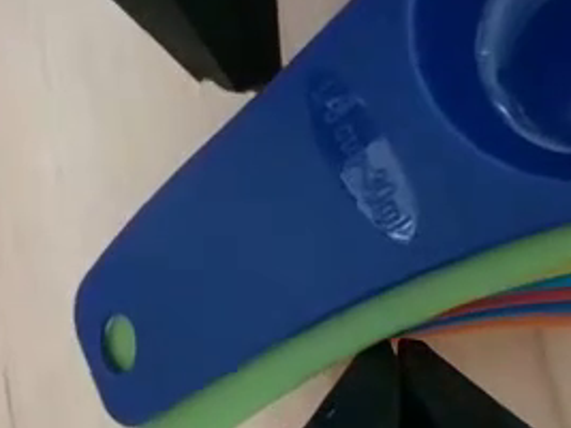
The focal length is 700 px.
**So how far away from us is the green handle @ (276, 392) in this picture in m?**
~0.107 meters

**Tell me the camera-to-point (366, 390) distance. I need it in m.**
~0.085 meters

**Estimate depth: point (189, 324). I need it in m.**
~0.113 meters

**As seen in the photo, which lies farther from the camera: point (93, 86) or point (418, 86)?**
Point (93, 86)

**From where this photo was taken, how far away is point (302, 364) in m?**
~0.104 meters

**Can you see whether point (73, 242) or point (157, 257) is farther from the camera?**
Point (73, 242)

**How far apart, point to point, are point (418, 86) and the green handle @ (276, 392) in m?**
~0.050 meters

